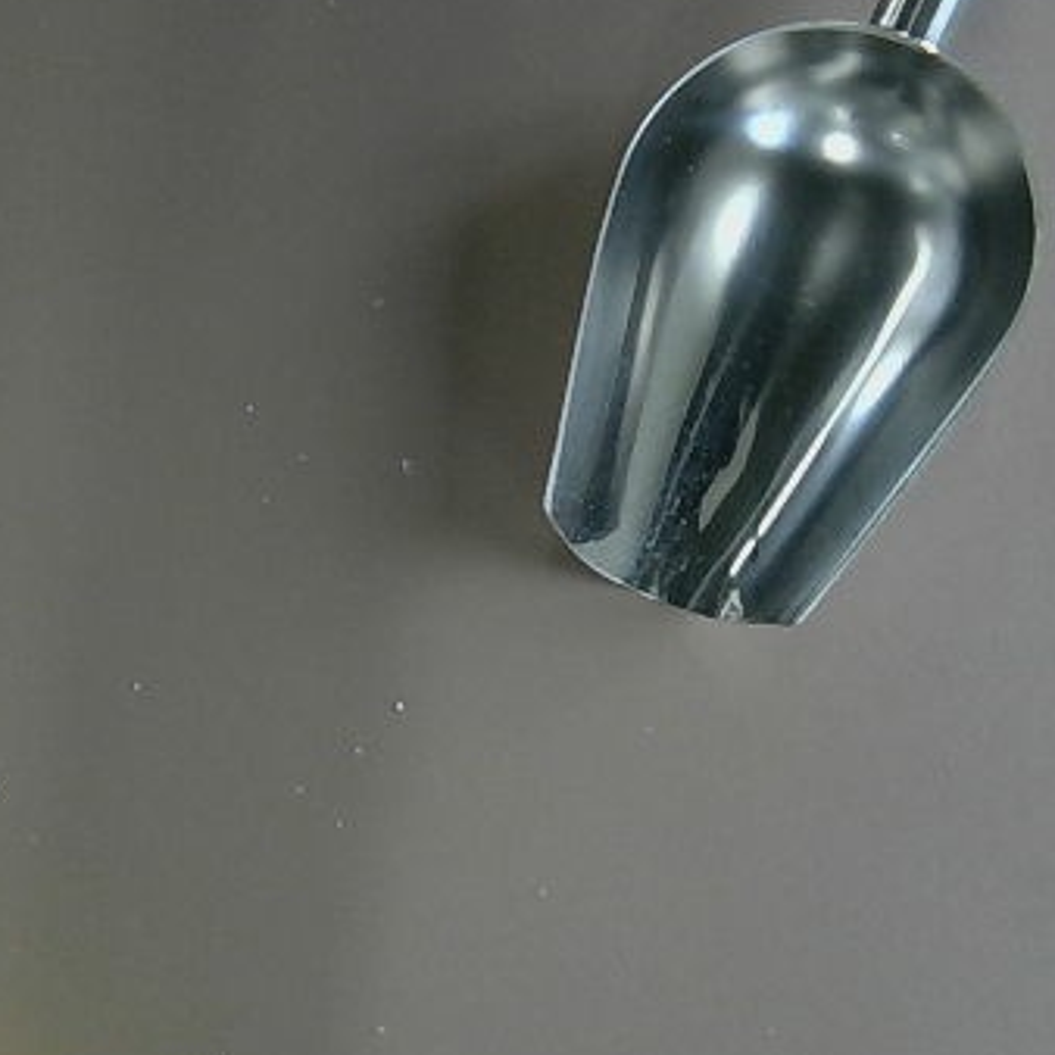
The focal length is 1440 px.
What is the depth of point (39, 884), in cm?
38.7
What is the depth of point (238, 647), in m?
0.381
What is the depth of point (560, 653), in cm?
37.8
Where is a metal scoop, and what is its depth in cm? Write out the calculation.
Location: (813, 263)
Edge pixels: (663, 100), (1027, 191)
Size in pixels = sqrt((1027 - 663)^2 + (191 - 100)^2) = 375 px
Actual size: about 8.4 cm
Distance from the camera = focal length * actual size / size in pixels = 1440 * 8.4 / 375 = 32.3 cm
